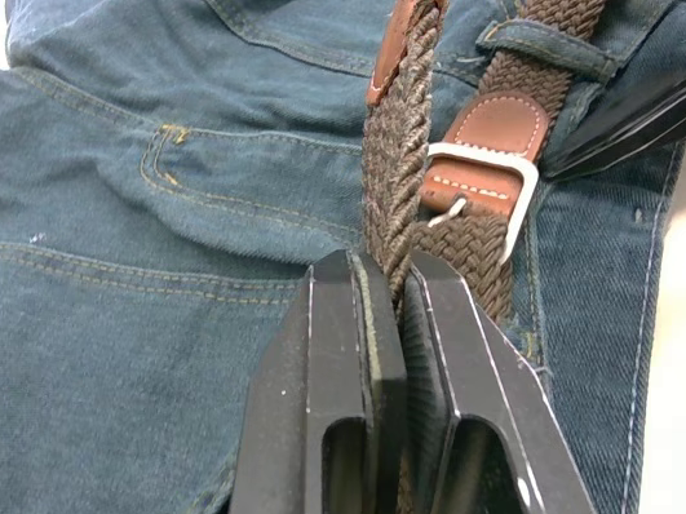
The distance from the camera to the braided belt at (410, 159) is 0.082 meters.
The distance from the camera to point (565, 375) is 0.144 meters.
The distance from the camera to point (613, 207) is 0.170 meters.
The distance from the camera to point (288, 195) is 0.203 meters.
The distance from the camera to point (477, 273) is 0.149 meters.
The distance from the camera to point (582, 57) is 0.195 meters.
